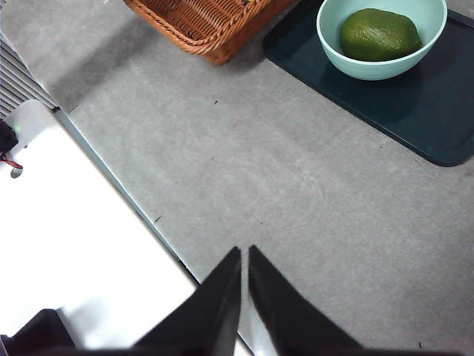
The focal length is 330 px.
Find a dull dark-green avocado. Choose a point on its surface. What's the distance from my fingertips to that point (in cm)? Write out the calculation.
Where the fingertips would meet: at (245, 257), depth ≈ 12.3 cm
Dull dark-green avocado: at (379, 34), depth ≈ 32.4 cm
Forward = object depth - fingertip depth = 32.4 - 12.3 = 20.1 cm
Right of the fingertips ≈ 13.1 cm
Down from the fingertips ≈ -16.7 cm
Total distance = √(forward² + right² + down²) = √(20.1² + 13.1² + (-16.7)²) = 29.2 cm
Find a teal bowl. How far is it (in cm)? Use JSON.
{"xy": [381, 67], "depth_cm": 31.2}
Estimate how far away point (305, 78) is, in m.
0.387
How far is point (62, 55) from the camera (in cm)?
51.3
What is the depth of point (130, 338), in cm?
32.5
